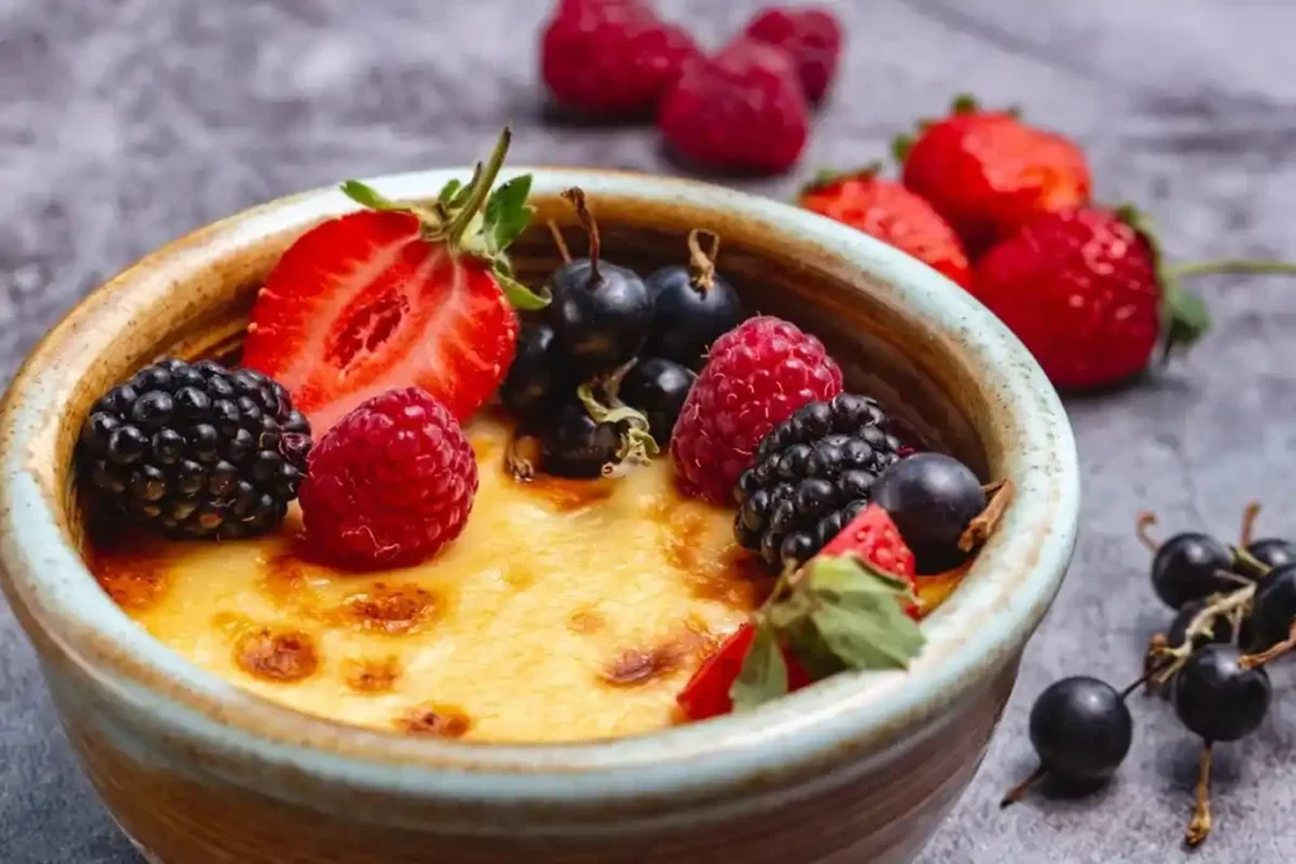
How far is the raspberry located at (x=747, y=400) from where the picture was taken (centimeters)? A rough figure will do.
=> 27 centimeters
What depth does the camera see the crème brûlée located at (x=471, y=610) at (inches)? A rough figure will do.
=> 10 inches
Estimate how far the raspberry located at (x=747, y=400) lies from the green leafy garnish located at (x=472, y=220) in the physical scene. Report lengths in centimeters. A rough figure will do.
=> 4 centimeters
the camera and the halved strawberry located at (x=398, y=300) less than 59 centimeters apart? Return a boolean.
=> true
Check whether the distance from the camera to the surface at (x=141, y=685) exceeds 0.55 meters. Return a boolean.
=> false
